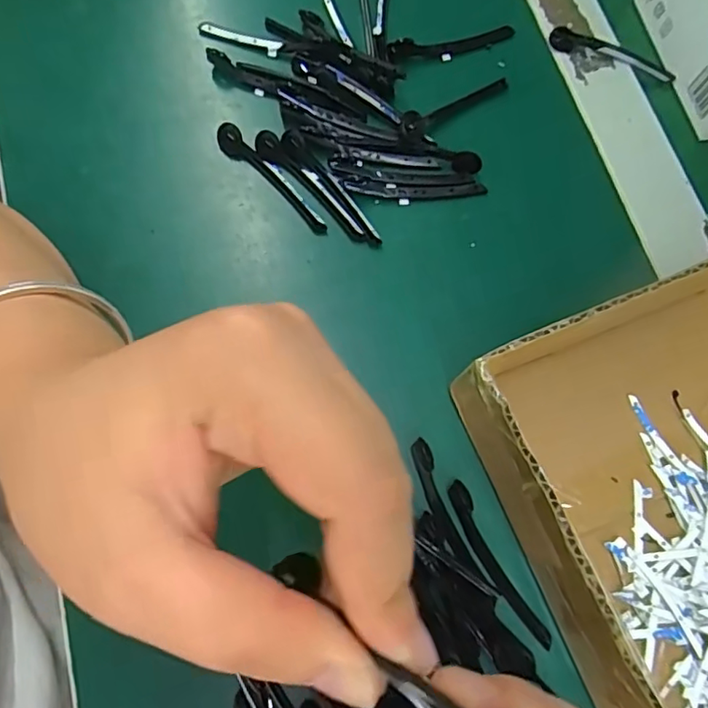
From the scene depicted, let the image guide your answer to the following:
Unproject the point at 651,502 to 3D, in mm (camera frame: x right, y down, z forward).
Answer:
(130, 65, 243)

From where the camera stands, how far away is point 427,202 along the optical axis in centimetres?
28.1

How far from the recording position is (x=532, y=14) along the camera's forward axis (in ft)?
1.036

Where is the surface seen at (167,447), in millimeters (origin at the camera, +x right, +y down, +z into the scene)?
(-38, 19, 113)

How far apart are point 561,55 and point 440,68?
0.070 metres

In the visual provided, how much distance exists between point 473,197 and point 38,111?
22.7cm

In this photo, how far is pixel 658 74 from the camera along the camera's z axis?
315mm

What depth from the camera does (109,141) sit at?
28.6 cm

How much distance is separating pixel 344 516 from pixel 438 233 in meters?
0.202

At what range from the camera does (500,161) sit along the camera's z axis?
28.7cm

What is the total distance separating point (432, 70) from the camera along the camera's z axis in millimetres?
304

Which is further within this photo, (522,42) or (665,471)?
(522,42)

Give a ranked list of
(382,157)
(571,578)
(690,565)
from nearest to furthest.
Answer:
(571,578)
(690,565)
(382,157)

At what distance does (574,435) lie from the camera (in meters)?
0.248

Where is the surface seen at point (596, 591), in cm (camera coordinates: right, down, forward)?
(8.0, 7.8, 18.2)

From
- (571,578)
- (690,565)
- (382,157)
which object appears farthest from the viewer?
(382,157)

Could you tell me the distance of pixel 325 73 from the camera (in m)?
0.288

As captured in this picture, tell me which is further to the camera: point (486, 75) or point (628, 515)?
point (486, 75)

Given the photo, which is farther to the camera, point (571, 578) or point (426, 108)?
point (426, 108)

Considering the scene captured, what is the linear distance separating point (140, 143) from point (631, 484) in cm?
28.8

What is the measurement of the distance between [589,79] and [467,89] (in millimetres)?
72

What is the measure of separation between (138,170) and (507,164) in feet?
0.629

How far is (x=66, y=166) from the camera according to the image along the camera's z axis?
285 mm
